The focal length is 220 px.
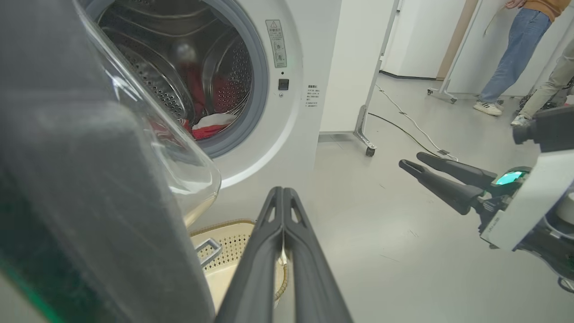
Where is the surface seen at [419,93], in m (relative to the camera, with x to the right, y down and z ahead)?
(1.410, -0.683, 2.306)

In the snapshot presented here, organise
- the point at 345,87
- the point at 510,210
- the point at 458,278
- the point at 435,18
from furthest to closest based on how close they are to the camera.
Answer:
the point at 435,18 > the point at 345,87 > the point at 458,278 > the point at 510,210

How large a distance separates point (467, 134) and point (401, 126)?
489 mm

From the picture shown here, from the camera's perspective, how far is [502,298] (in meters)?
0.55

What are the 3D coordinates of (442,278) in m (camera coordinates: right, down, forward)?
(0.425, 0.327, 0.586)

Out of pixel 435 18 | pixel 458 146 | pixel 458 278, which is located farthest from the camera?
pixel 435 18

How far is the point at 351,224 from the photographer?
0.72 meters

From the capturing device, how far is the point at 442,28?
7.691 ft

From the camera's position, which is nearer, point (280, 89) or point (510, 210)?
point (510, 210)

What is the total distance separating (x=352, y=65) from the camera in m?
0.99

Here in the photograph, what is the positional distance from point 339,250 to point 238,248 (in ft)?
0.95

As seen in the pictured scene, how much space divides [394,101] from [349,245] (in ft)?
5.70

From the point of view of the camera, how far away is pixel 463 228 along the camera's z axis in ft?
2.47

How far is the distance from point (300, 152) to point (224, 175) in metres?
0.18

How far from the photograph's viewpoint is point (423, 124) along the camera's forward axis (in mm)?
1593

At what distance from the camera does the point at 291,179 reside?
0.54 m

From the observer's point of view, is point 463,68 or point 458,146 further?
point 463,68

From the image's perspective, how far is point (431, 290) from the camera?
556mm

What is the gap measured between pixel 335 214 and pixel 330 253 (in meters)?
0.16

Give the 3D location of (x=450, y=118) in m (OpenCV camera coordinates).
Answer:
(1.345, -0.329, 1.770)

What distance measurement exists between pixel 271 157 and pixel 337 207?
0.41 m

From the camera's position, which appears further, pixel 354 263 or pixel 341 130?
pixel 341 130

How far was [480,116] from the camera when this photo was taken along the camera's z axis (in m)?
1.89
